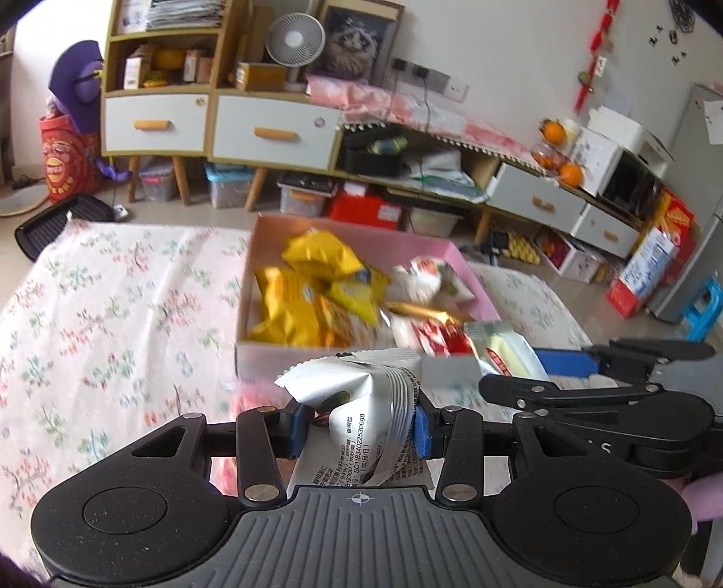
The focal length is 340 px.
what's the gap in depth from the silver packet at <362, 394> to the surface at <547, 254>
135.1 cm

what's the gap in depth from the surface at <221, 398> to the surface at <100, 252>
6.9 cm

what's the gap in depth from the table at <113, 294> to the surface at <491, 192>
79.7 cm

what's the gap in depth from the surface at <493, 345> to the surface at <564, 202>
90.4 cm

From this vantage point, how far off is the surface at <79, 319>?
24.3 cm

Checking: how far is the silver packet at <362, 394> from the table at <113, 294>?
30.5 cm

